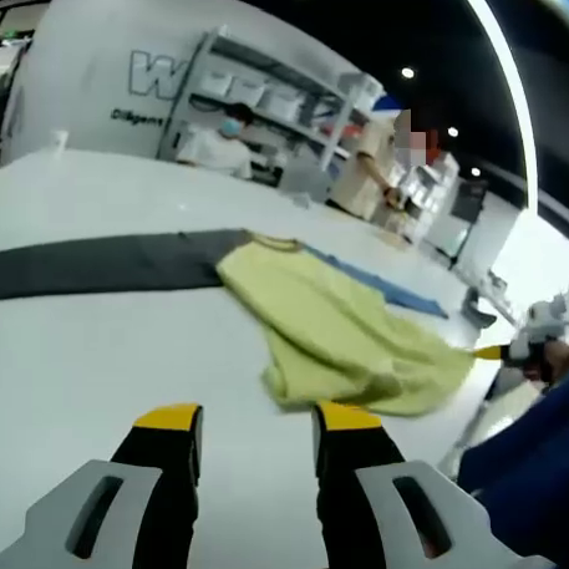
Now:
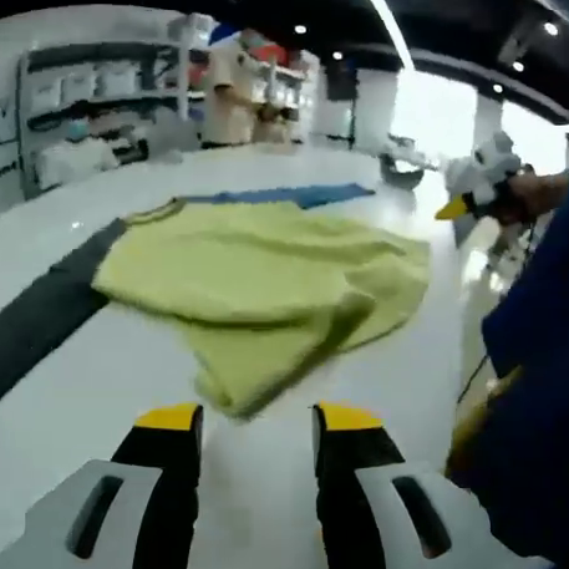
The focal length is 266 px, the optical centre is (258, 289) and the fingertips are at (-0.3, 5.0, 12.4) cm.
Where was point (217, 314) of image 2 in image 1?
[298, 337]
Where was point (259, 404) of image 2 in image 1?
[300, 408]
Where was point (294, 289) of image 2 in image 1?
[355, 351]
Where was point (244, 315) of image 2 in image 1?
[316, 348]
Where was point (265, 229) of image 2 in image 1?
[353, 303]
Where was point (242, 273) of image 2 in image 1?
[324, 322]
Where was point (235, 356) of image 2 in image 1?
[299, 370]
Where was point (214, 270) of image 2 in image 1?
[306, 310]
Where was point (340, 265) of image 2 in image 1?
[392, 354]
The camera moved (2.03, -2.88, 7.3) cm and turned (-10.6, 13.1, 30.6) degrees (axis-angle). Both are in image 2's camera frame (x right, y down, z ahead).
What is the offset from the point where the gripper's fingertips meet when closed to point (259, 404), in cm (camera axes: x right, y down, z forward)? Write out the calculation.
Match in image 1: (300, 408)
Lens distortion: small
With the camera's turn undone = (300, 408) rotated by (10.6, -13.1, -30.6) degrees = (279, 333)
Parallax in y = 333 - 404 = -71 px
Pixels from centre = 333 - 289 = 44 px
Depth = (focal length × move down - pixels from centre × move ahead) / parallax = (266 × (-2.88) - 44 × 7.3) / (-71) = (-766.08 - 321.2) / (-71) = -1087.28 / (-71) = 15.3 cm
Right of the camera ≈ 0.1 cm
Down from the camera ≈ 7.1 cm
Offset = (right, down, depth) - fingertips = (0.1, 7.1, 15.3) - (-0.3, 5.0, 12.4) = (0.4, 2.1, 2.9) cm
Between the fingers? no
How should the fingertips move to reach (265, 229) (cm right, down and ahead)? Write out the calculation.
Match in image 1: (353, 303)
Lens distortion: small
With the camera's turn undone = (353, 303) rotated by (10.6, -13.1, -30.6) degrees = (274, 223)
Parallax in x = 274 - 265 = 9 px, too small to triangulate
Depth ≈ 33.7 cm
Right of the camera ≈ 1.0 cm
Down from the camera ≈ -7.7 cm
Offset = (right, down, depth) - fingertips = (1.0, -7.7, 33.7) - (-0.3, 5.0, 12.4) = (1.3, -12.7, 21.3) cm
Between the fingers? no
